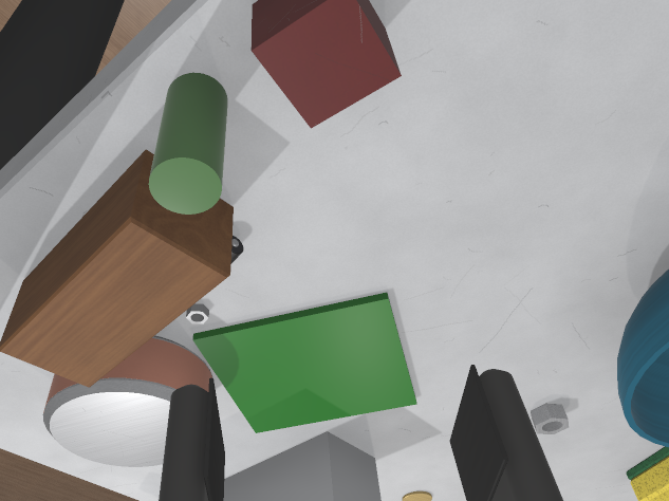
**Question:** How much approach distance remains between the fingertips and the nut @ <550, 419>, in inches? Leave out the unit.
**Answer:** 5.5

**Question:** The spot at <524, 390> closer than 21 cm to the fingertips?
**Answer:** No

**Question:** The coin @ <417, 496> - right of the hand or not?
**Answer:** Yes

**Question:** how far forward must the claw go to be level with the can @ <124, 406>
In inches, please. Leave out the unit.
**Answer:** 4.5

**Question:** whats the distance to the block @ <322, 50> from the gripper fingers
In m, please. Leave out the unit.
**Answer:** 0.106

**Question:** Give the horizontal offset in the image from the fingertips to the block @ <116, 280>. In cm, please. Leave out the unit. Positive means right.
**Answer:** -6.8

